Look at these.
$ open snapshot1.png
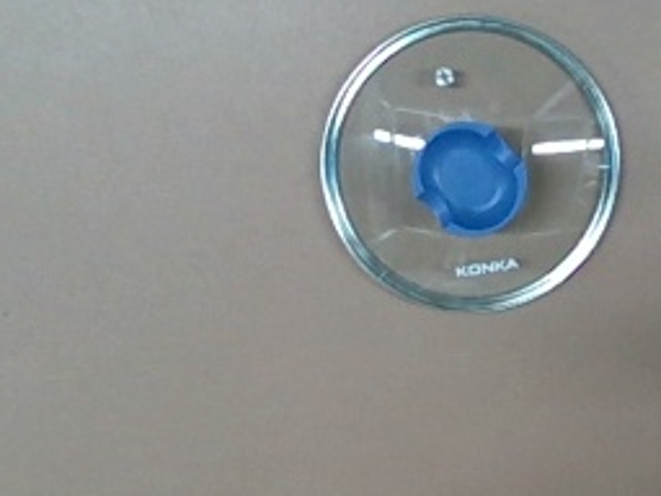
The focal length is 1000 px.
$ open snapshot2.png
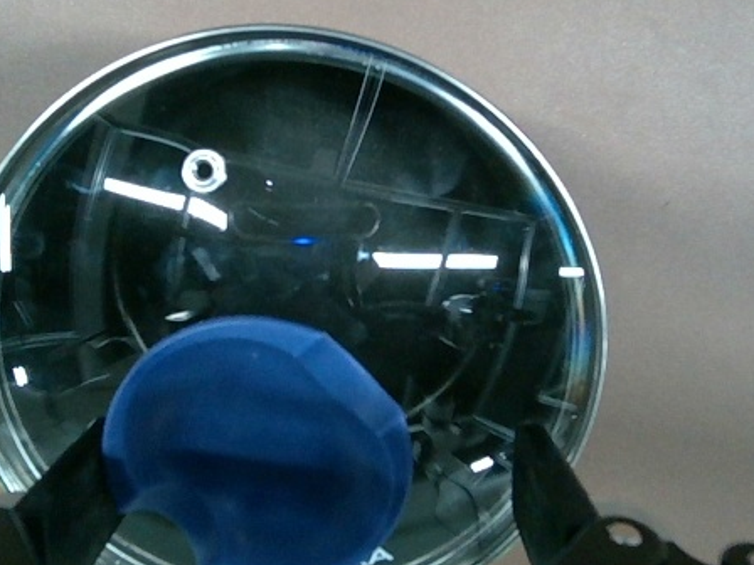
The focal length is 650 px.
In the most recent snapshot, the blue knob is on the left.
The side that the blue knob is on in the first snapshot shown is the right.
